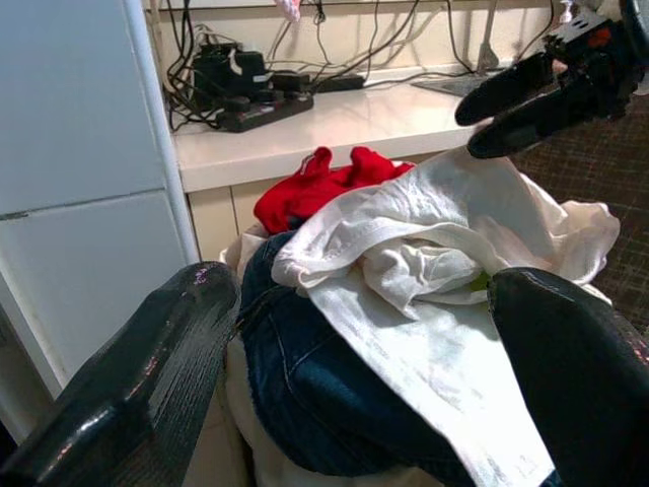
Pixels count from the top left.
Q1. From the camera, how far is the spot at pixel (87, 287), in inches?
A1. 13.0

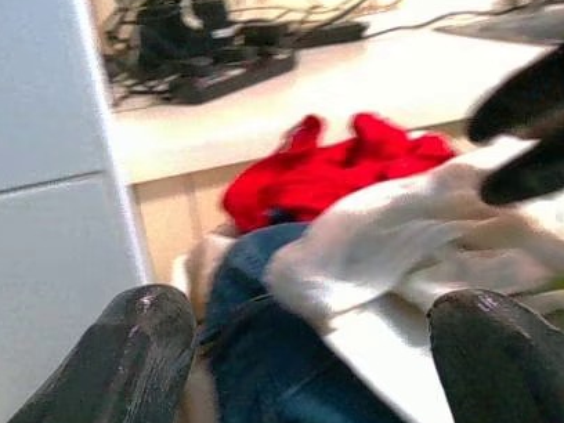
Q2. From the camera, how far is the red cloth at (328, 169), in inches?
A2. 18.9

